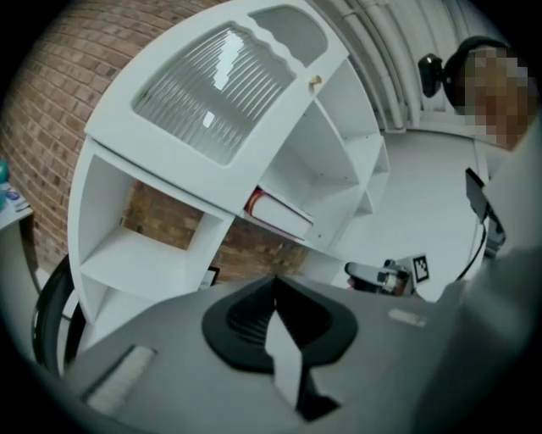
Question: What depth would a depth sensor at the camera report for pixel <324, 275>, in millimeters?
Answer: About 733 mm.

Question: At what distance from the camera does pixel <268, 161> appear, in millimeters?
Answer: About 220 mm.

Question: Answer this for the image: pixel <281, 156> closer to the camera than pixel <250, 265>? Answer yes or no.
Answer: Yes.

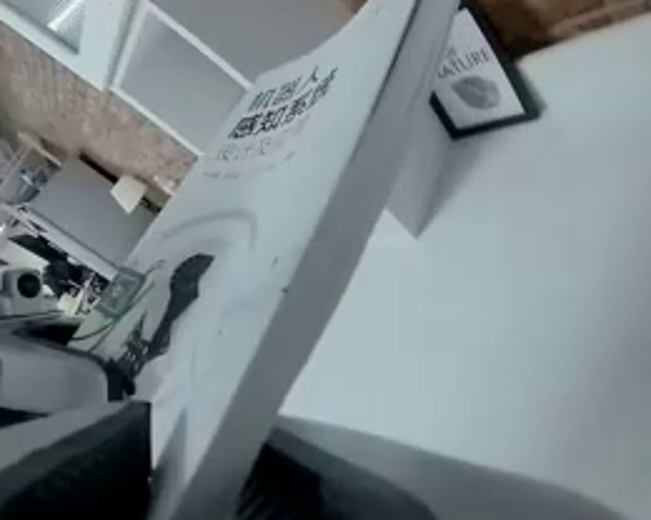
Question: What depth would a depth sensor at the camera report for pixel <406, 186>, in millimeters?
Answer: About 589 mm.

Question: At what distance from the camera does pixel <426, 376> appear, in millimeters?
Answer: About 459 mm.

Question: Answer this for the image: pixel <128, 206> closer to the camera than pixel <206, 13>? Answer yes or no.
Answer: No.

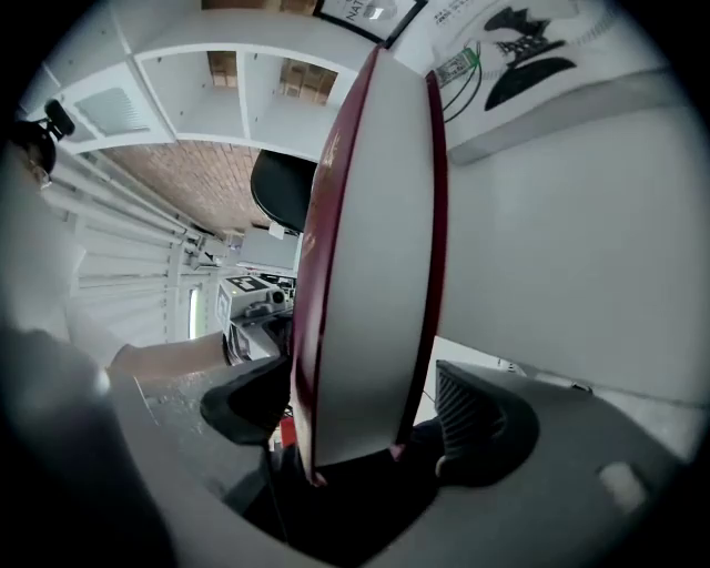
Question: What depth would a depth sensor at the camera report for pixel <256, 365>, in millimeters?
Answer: About 65 mm.

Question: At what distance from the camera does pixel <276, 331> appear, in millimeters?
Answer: About 197 mm.

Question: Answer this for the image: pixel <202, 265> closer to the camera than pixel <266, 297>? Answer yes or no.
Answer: No.

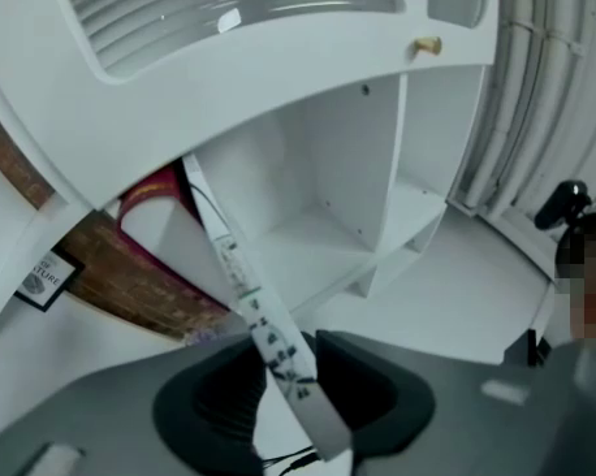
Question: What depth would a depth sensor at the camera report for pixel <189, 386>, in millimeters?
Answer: About 45 mm.

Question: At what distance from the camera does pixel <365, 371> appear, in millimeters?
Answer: About 60 mm.

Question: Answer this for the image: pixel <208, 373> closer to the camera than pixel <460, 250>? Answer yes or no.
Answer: Yes.

